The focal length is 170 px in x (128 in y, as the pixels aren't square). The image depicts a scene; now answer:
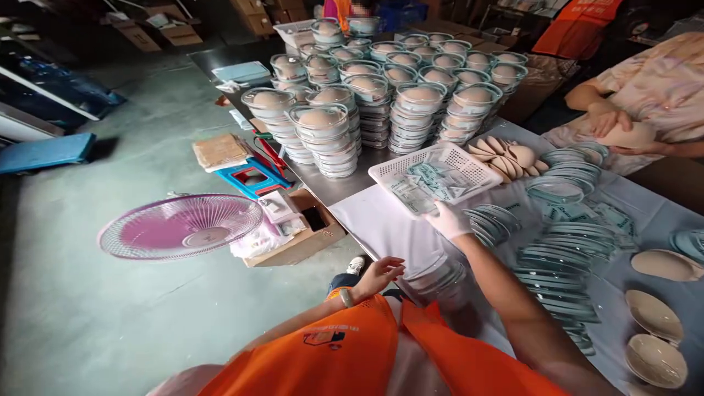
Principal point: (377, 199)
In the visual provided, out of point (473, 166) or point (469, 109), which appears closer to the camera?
point (469, 109)

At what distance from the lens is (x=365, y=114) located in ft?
2.135

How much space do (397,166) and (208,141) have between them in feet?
4.489

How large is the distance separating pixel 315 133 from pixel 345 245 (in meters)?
1.095

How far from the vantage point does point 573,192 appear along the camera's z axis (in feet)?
2.248

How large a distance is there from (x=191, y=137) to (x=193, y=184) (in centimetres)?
83.4

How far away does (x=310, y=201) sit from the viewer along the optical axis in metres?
0.985

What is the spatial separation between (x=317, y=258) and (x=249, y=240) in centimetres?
57.1

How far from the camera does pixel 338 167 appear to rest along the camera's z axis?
2.267ft

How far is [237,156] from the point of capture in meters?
1.169

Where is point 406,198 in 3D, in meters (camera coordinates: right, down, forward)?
(0.105, -0.004, 0.641)

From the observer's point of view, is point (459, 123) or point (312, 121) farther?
point (459, 123)

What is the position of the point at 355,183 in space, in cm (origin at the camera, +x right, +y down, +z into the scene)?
(-11.9, -11.6, 94.3)

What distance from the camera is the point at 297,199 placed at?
1.010m

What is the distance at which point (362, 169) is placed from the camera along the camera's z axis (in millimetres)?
896

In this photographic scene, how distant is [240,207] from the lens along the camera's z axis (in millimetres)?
676

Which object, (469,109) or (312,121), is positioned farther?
(469,109)

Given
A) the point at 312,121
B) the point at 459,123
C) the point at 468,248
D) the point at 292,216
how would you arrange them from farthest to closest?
the point at 292,216, the point at 459,123, the point at 312,121, the point at 468,248

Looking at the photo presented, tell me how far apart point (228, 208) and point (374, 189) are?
54.4cm

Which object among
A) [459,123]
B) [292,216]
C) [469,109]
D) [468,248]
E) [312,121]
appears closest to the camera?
[468,248]

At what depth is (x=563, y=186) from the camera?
0.686 metres

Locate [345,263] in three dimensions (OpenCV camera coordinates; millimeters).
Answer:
(-235, 608, 1249)

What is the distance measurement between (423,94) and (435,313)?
84.3 centimetres
